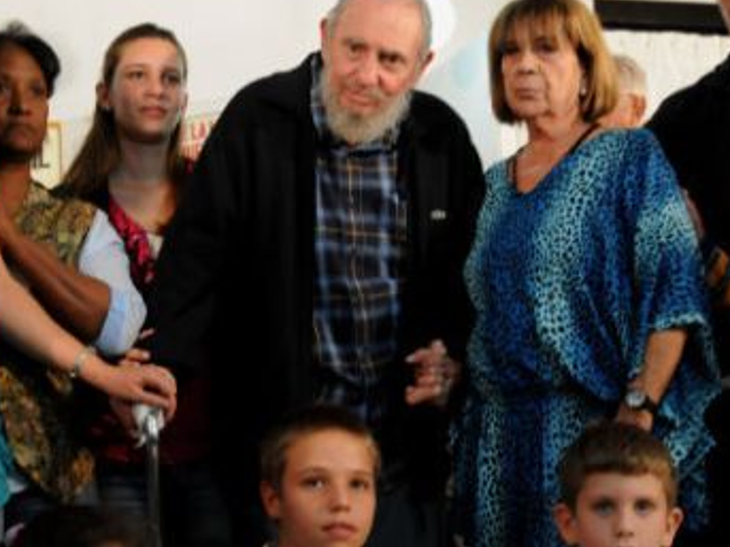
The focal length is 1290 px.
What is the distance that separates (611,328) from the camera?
7.04 feet

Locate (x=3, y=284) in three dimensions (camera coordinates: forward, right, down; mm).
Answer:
(1968, -560, 15)

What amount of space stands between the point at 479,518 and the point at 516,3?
2.89 feet

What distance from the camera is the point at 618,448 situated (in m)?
1.95

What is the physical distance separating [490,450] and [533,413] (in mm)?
103

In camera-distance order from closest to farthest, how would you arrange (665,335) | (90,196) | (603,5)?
1. (665,335)
2. (90,196)
3. (603,5)

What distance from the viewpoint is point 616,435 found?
197cm

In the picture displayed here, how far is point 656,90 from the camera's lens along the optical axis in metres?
6.73

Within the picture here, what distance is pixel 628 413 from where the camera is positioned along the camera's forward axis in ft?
6.93

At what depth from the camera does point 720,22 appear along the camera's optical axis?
6.79 m

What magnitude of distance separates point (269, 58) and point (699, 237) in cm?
388

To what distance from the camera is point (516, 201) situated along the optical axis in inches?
88.0

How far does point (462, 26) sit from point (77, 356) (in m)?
4.41

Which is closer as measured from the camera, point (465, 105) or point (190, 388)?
point (190, 388)

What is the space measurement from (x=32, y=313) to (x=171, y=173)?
0.68 m

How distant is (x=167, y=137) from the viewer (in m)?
2.63

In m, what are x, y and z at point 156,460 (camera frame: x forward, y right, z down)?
(2.13, -0.35, 0.31)

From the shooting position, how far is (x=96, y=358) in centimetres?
206

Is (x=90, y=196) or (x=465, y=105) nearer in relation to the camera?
(x=90, y=196)

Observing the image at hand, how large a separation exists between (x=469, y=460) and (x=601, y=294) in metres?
0.37

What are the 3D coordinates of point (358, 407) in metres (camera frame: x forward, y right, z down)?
(2.20, -0.01, 0.23)

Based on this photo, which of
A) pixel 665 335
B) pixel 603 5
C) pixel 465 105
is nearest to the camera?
pixel 665 335
